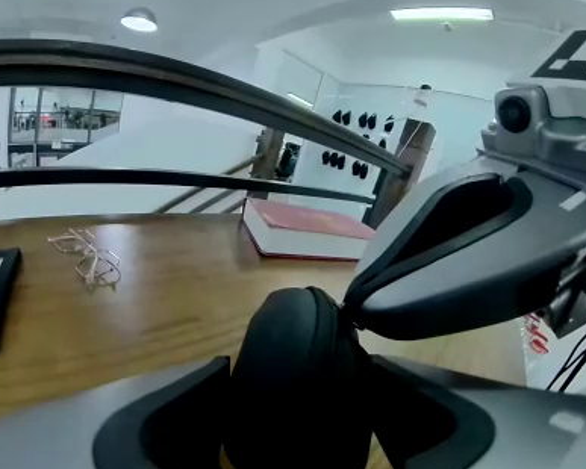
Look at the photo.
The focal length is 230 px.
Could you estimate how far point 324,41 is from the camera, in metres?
3.057 metres.
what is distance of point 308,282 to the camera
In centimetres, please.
31.7 centimetres.
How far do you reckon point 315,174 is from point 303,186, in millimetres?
3417 millimetres.
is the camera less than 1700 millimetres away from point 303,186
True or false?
True.
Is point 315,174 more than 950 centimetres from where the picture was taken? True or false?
False.
